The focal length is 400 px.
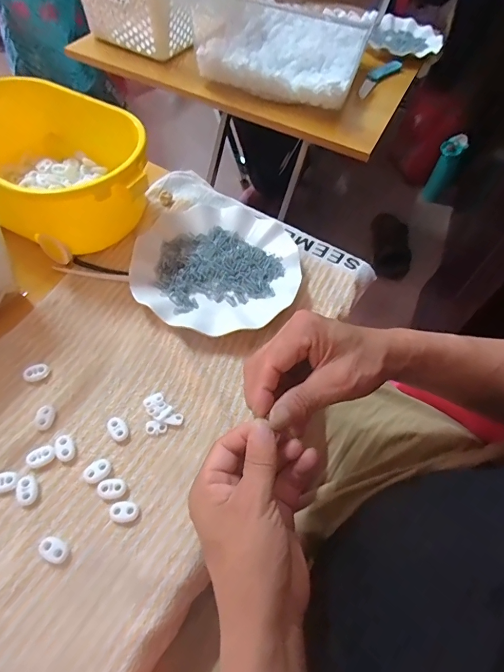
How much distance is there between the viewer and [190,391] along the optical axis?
38.2 cm

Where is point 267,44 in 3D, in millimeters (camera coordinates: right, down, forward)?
(30, -550, 756)

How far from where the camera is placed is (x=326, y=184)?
159.6cm

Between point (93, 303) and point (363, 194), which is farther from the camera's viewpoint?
point (363, 194)

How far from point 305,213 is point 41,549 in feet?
5.389

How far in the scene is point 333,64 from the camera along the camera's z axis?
0.715 metres

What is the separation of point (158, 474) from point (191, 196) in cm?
35.8

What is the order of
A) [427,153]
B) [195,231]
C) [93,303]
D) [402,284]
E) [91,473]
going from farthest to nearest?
1. [402,284]
2. [427,153]
3. [195,231]
4. [93,303]
5. [91,473]

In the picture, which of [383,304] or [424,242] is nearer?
[424,242]

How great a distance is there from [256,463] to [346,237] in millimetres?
1653

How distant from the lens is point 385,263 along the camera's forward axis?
177.0cm

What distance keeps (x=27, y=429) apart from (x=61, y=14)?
1.159 meters

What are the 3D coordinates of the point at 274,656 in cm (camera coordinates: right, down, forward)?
(1.2, 17.9, 22.4)

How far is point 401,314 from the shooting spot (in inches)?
71.86

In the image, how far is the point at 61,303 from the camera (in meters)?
0.420

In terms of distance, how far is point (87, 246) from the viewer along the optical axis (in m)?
0.440

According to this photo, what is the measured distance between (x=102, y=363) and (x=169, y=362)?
65 millimetres

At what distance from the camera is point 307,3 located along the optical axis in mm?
948

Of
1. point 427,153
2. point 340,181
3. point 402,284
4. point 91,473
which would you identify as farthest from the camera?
point 402,284

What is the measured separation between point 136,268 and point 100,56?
1.841ft

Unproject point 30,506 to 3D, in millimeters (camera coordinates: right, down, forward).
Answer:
(-175, 135, 316)

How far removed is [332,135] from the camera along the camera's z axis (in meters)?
0.667
